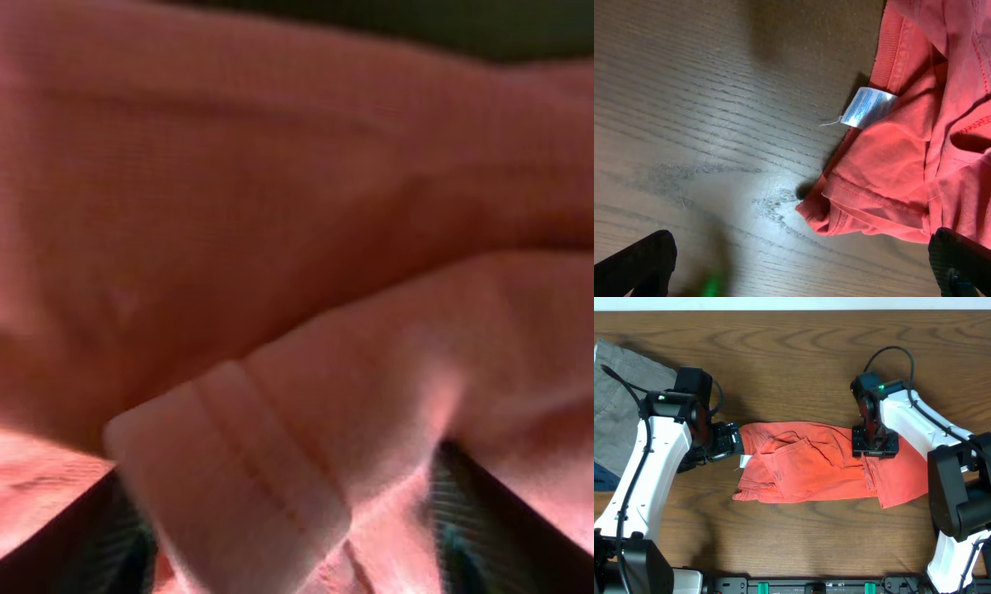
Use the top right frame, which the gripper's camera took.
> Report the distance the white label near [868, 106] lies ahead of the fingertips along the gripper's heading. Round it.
Approximately 12 cm
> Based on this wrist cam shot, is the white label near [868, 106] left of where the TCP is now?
No
